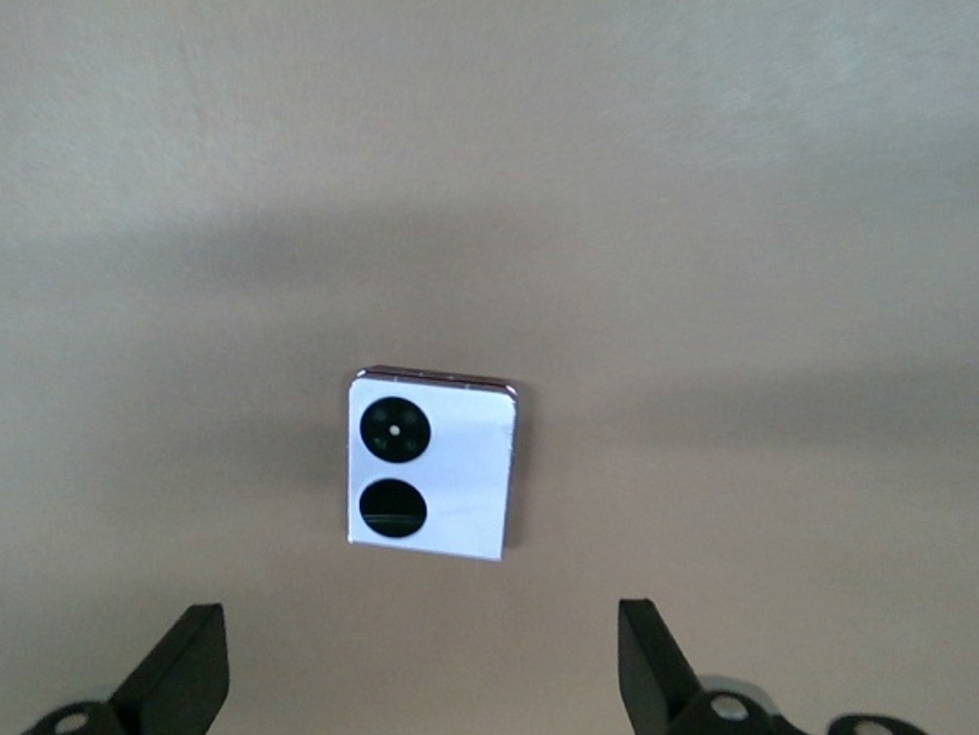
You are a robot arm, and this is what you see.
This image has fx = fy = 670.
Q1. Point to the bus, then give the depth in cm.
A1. No bus in view, so I can't say.

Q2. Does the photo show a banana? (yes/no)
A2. no

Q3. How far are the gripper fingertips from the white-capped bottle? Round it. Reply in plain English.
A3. I can't see the white-capped bottle here.

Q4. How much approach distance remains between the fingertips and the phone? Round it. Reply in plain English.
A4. In the gripper's forward direction, the gap from the tips to the phone measures 13 cm.

